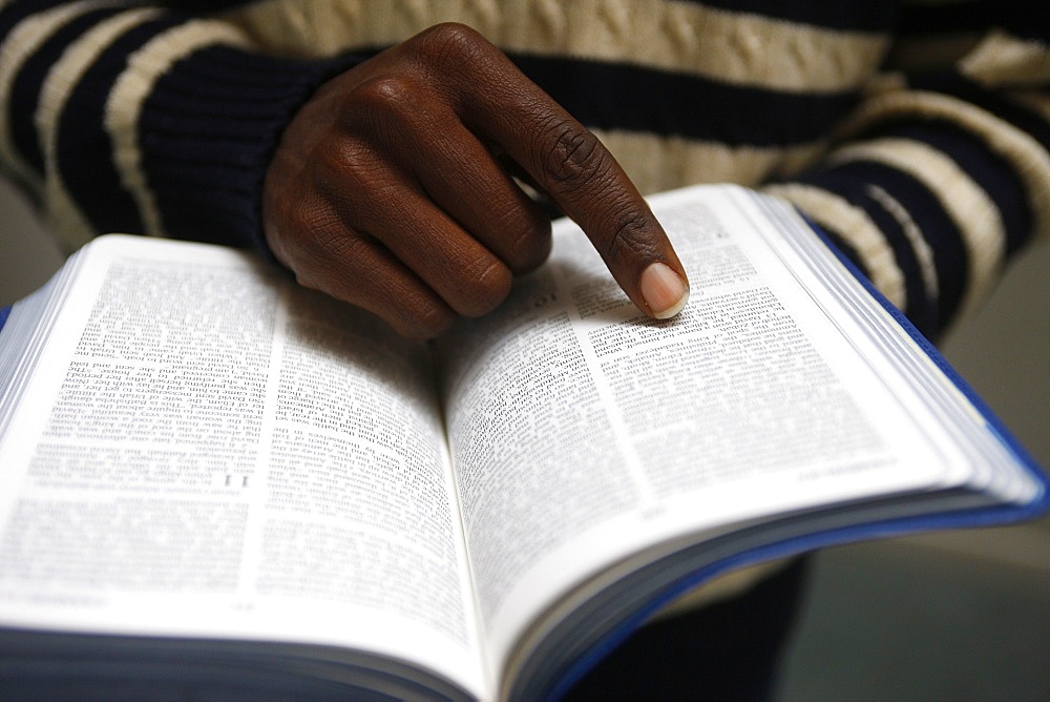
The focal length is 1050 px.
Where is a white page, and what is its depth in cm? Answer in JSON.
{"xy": [664, 413], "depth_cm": 29.7}
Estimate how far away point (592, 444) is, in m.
0.297
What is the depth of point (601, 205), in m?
0.326
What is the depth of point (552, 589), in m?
0.273
